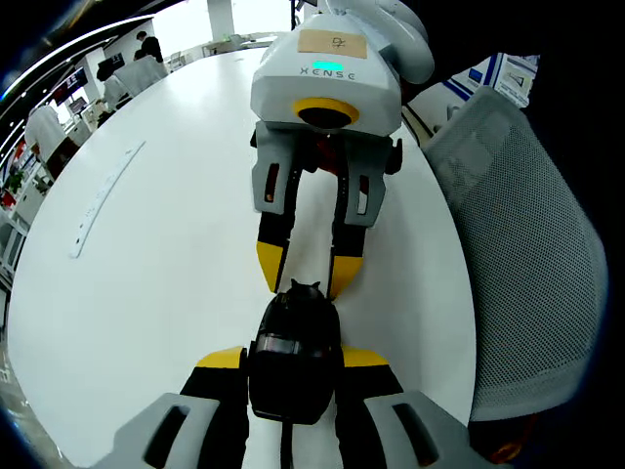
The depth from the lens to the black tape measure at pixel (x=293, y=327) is 10 centimeters.
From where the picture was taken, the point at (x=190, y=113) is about 38 centimeters away.
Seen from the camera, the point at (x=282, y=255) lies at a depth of 16 centimeters.
